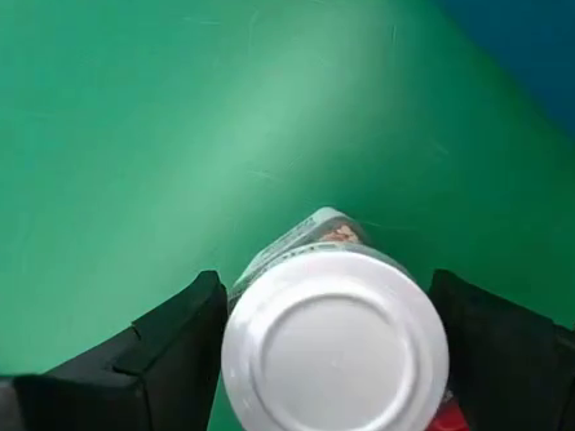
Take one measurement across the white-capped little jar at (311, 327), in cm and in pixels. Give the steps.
True size ~ 4.4 cm
Endpoints: (225, 327), (443, 327)
Apparent size = 443 - 225 = 218 px
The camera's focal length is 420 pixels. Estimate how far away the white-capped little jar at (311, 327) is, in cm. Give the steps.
Distance = focal length * true size / apparent size = 420 * 4.4 / 218 = 8.5 cm
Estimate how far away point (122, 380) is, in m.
0.055
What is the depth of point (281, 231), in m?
0.189
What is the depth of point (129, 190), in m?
0.190
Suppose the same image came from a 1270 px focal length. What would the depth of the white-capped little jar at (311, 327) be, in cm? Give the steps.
Distance = focal length * true size / apparent size = 1270 * 4.4 / 218 = 25.6 cm
